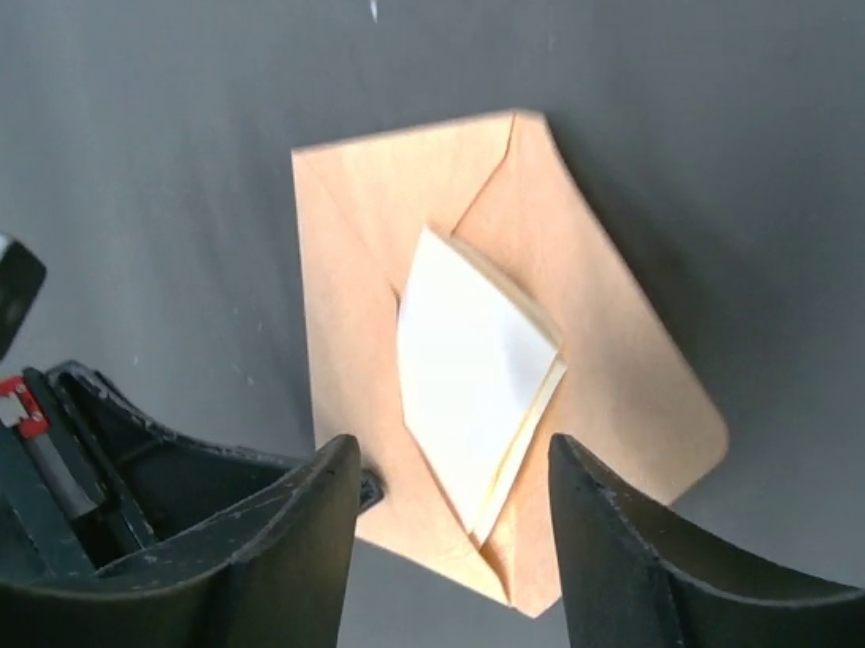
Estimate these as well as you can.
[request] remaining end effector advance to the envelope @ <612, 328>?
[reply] approx. 4.4cm
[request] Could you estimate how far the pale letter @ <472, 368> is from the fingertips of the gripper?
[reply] approx. 6.5cm
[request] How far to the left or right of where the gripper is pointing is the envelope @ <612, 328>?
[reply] 4.6cm to the right
